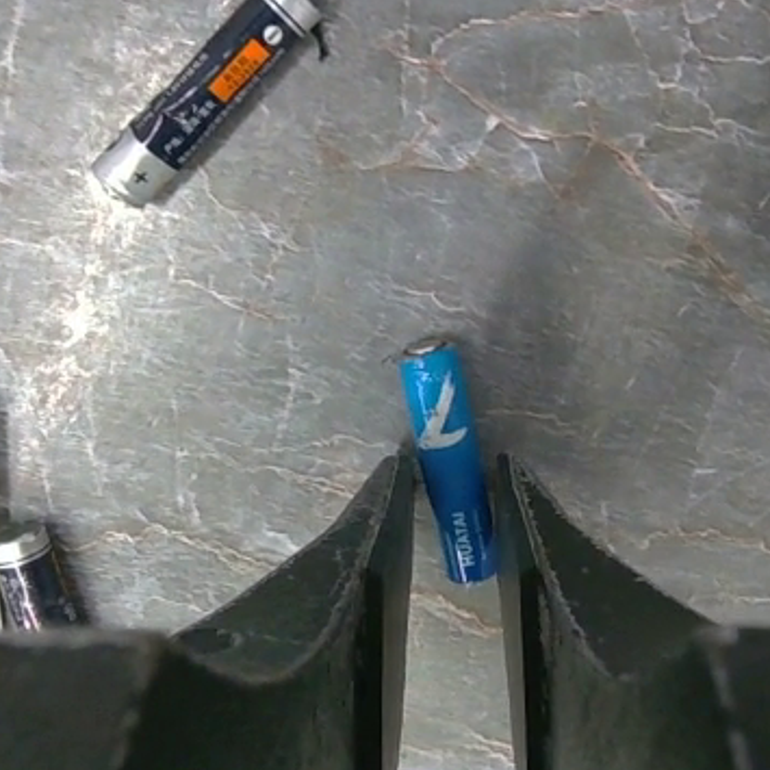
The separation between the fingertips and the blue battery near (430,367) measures 2.1 centimeters.
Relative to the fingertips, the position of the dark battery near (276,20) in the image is higher.
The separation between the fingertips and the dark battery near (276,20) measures 7.8 centimeters.
